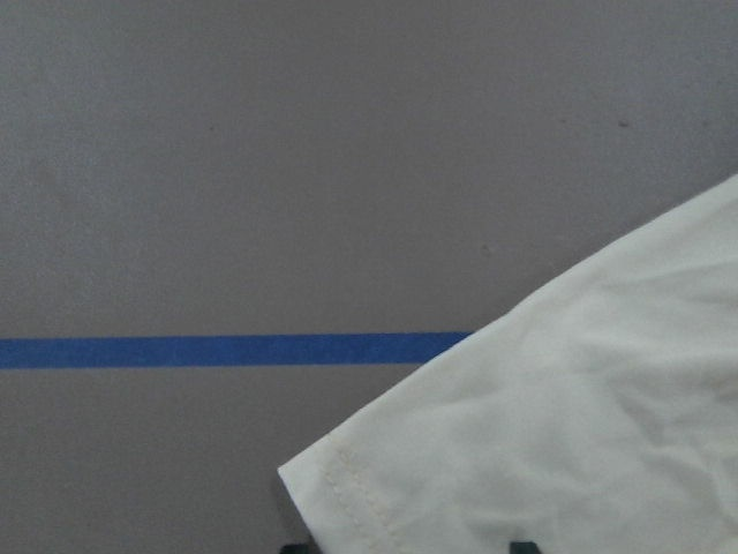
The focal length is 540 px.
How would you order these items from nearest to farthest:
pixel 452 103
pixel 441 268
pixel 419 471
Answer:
pixel 419 471, pixel 441 268, pixel 452 103

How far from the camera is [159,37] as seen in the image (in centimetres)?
21.7

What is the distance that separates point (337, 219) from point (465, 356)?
64 millimetres

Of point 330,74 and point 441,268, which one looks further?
point 330,74

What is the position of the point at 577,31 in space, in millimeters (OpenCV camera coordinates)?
(80, -96, 207)

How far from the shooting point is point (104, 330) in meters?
0.179

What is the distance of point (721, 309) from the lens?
16.7cm

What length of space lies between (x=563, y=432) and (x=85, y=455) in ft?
0.478

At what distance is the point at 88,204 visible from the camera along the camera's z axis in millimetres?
194

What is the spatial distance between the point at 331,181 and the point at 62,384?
11.2 cm

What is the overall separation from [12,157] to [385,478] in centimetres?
18.0

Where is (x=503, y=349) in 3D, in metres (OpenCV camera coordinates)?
(0.041, 0.021, 0.166)

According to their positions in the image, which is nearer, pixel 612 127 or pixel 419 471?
pixel 419 471

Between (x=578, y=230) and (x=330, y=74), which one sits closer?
(x=578, y=230)

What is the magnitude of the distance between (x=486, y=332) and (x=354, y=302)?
4.3 centimetres

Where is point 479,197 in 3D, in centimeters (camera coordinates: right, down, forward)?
(3.8, -2.9, 18.7)

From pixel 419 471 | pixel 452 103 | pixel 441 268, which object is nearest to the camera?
pixel 419 471

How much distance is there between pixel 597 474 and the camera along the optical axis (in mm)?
153

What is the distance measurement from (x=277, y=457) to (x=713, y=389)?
0.132 meters

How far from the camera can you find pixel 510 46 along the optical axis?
0.206m

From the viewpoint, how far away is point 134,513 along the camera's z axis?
0.160 m

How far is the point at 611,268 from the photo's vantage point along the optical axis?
174 millimetres

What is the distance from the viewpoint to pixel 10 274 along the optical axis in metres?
0.187
